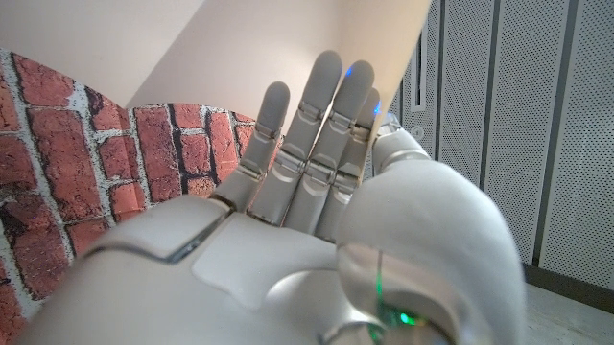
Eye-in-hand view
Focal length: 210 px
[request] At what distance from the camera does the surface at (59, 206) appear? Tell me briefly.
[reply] The surface at (59, 206) appears at a camera distance of 39.2 centimeters.
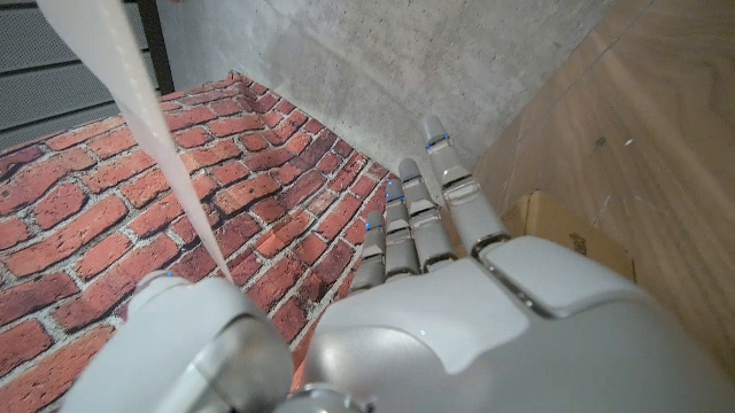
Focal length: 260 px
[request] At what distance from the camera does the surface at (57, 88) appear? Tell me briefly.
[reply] The surface at (57, 88) appears at a camera distance of 105.1 centimeters.
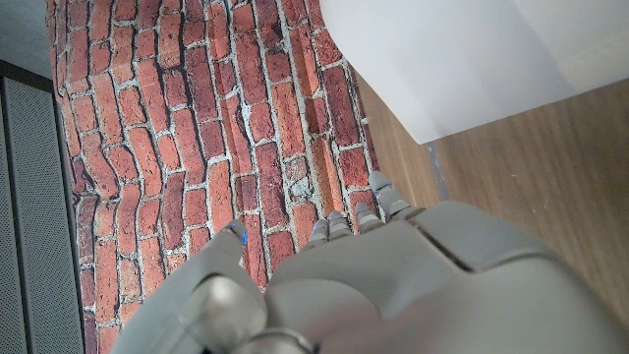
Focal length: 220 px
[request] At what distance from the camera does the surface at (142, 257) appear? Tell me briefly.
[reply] The surface at (142, 257) appears at a camera distance of 55.7 centimeters.
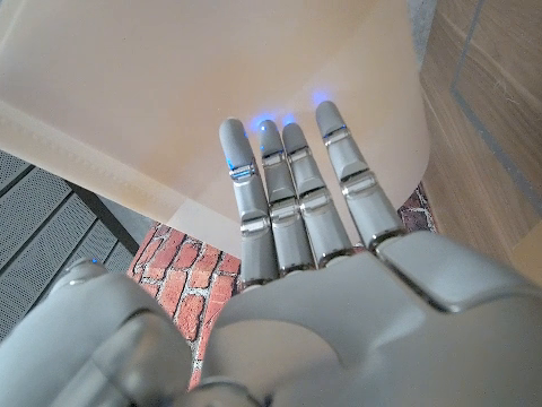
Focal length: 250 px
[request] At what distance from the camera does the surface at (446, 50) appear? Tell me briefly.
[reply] The surface at (446, 50) appears at a camera distance of 60.8 centimeters.
